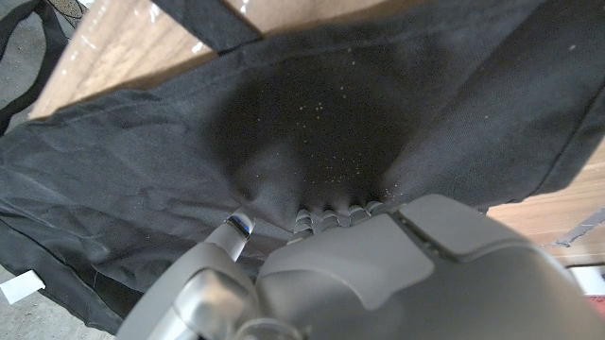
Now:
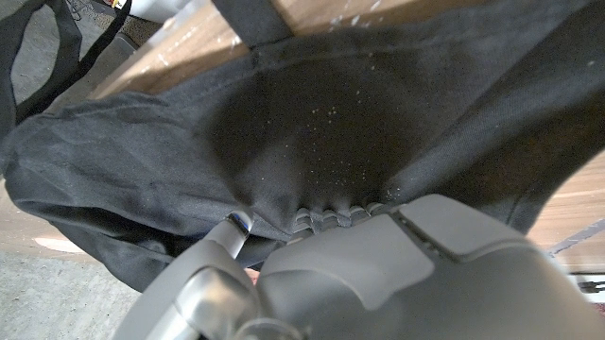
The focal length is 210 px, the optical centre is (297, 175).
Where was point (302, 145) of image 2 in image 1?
moved
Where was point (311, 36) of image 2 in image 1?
moved
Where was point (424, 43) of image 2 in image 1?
moved
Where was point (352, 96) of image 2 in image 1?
moved
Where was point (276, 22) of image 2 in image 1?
moved
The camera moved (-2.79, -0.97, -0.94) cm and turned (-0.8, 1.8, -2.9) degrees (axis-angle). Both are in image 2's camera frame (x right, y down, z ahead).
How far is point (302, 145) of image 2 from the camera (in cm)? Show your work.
Same point in image 1: it moved, so can't triangulate
Depth ≈ 10.4 cm
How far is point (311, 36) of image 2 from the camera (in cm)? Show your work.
Same point in image 1: it moved, so can't triangulate
Depth ≈ 7.1 cm
